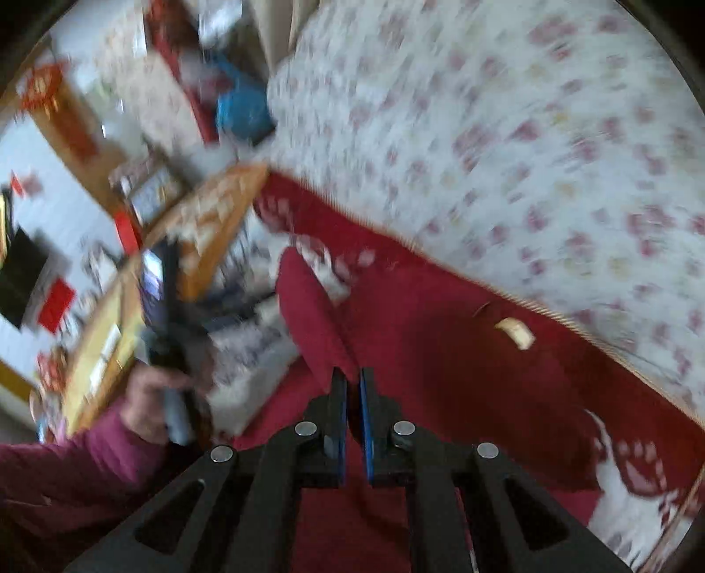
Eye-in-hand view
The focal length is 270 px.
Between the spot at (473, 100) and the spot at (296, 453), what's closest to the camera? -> spot at (296, 453)
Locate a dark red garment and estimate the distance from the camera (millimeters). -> (441, 347), 299 mm
